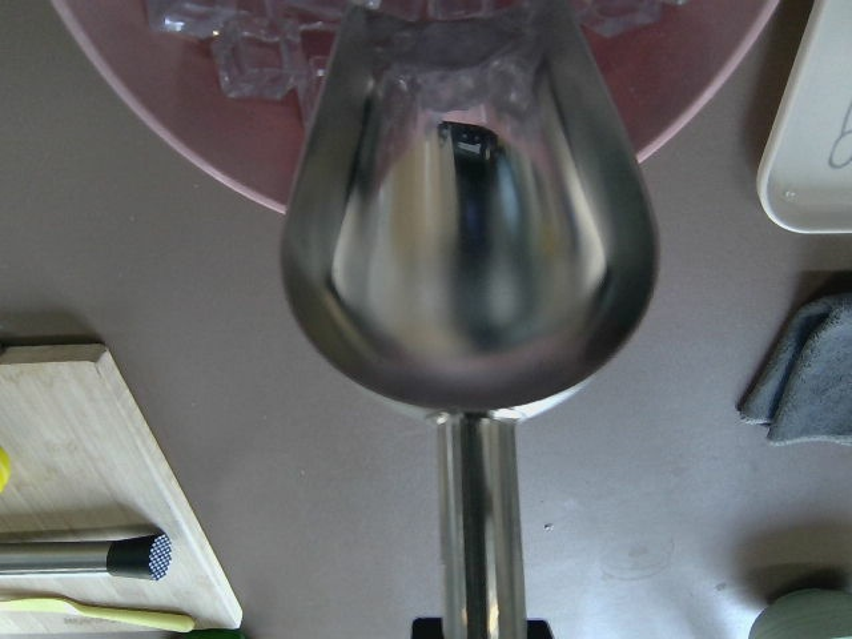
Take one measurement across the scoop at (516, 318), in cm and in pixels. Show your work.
Actual size ≈ 7.8 cm
Edges: (302, 326), (641, 314)
Size in the image = √((641 - 302)² + (326 - 314)²) = 339 px
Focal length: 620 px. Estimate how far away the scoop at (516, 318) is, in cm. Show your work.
Depth = focal length × actual size / size in the image = 620 × 7.8 / 339 = 14.3 cm
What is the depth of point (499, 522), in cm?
10.9
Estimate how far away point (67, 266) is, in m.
0.328
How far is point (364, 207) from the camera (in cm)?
14.2
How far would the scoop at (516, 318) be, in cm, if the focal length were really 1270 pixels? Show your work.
Depth = focal length × actual size / size in the image = 1270 × 7.8 / 339 = 29.2 cm
